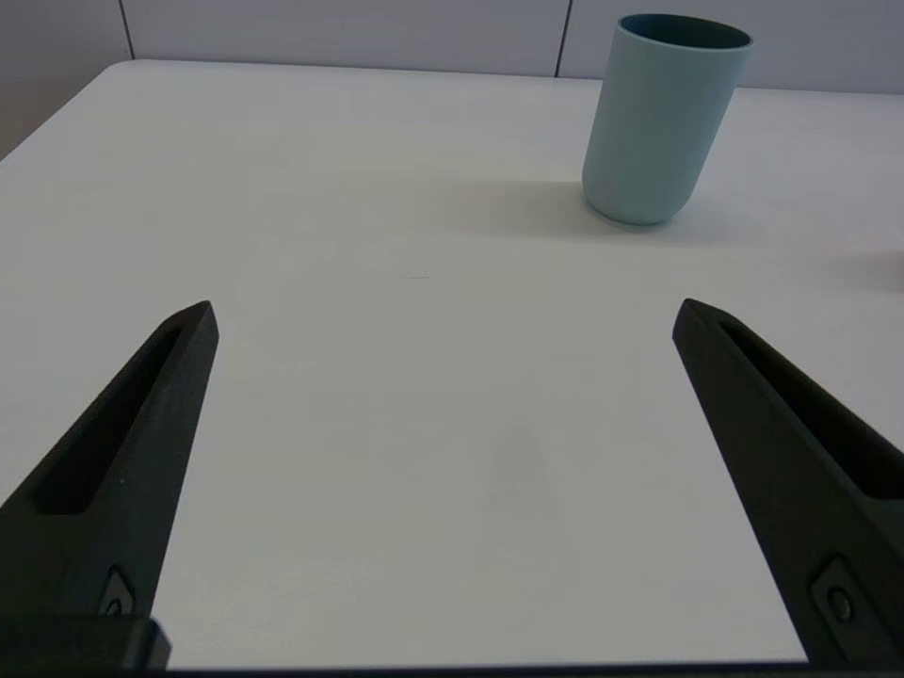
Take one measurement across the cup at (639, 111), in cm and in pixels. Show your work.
True size ~ 6.6 cm
Endpoints: (599, 98), (714, 137)
Size in the image = sqrt((714 - 599)**2 + (137 - 98)**2) = 121 px
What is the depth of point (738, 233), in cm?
36.9
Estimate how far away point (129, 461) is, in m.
0.079
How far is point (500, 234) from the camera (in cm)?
35.5
